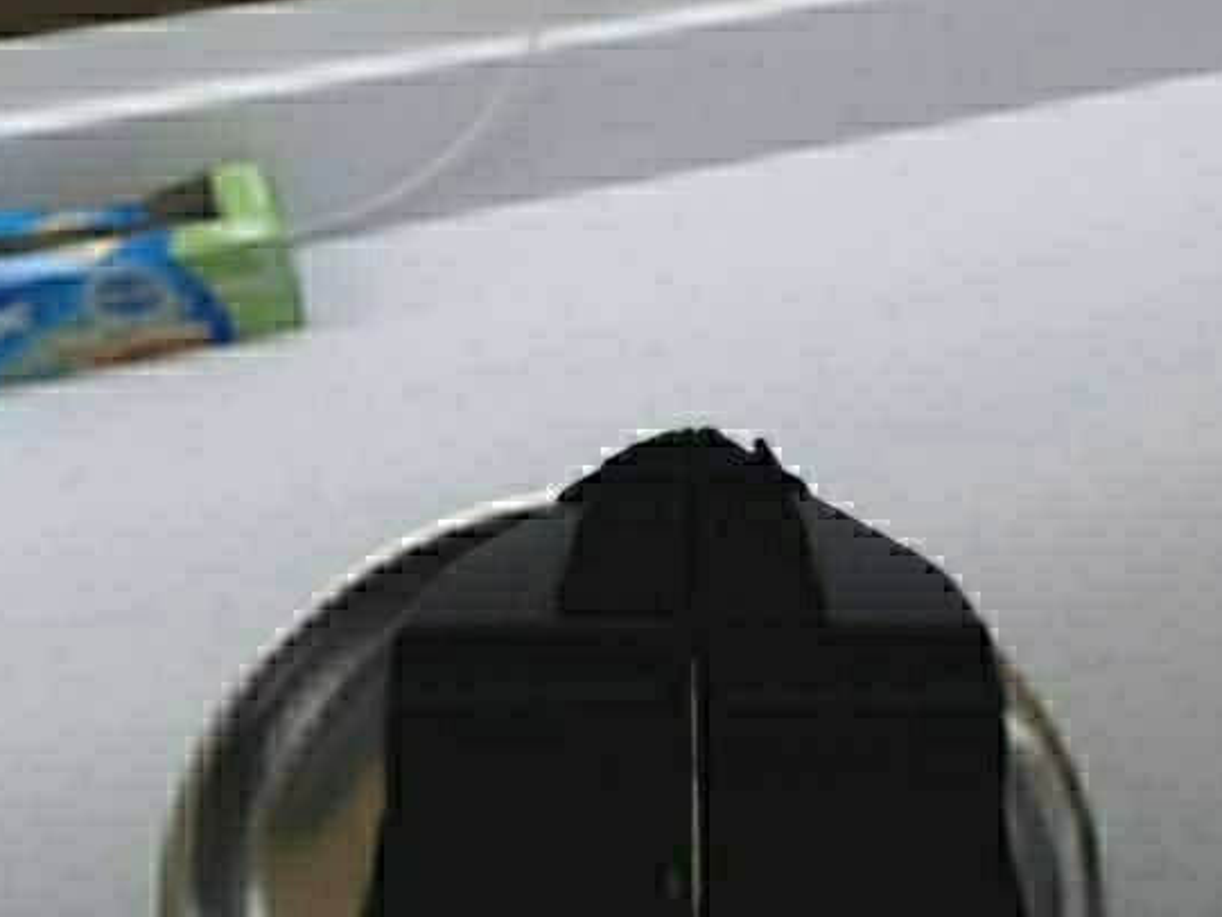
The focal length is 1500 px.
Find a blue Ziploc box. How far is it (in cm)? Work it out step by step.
Position in the image: (184, 267)
Edges: (118, 204), (146, 355)
Apparent size = sqrt((146 - 118)^2 + (355 - 204)^2) = 154 px
True size ≈ 7.0 cm
Distance = focal length * true size / apparent size = 1500 * 7.0 / 154 = 68.2 cm
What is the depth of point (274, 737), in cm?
50.4
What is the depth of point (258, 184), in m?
0.673
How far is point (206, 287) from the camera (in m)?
0.670
